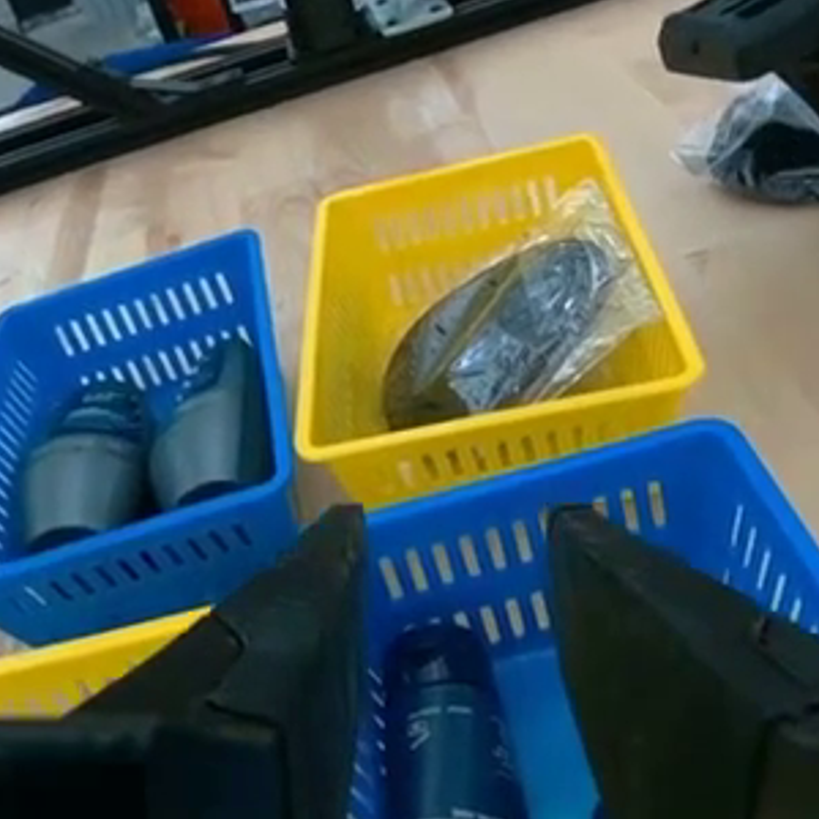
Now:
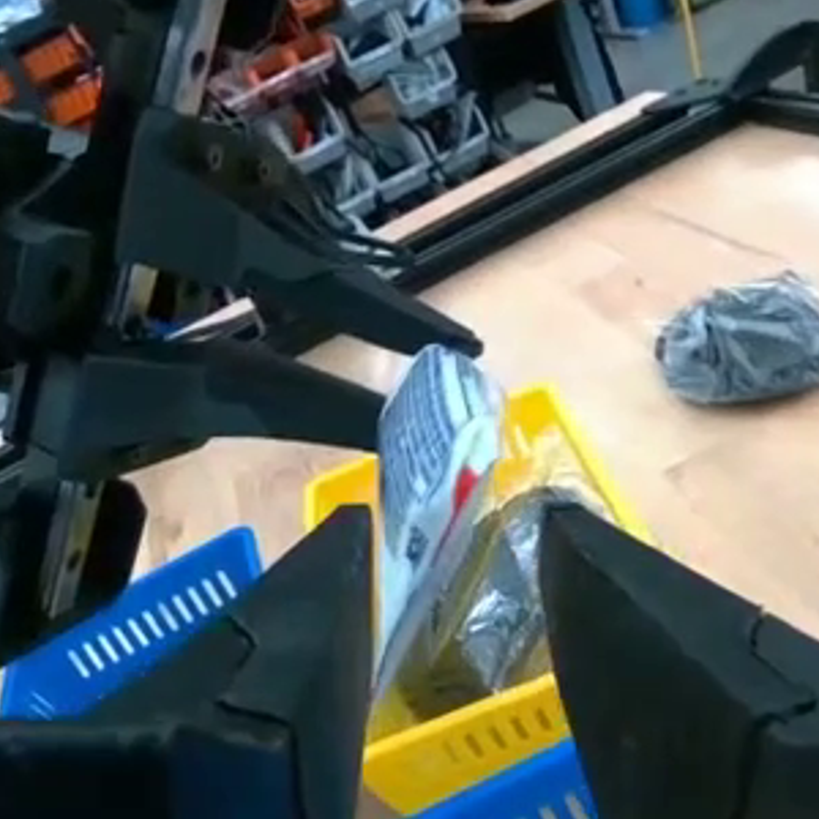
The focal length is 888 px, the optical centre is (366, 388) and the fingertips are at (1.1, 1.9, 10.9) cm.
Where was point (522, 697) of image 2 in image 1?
[510, 420]
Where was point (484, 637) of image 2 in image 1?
[479, 378]
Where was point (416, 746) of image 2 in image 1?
[388, 451]
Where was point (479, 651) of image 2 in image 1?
[471, 389]
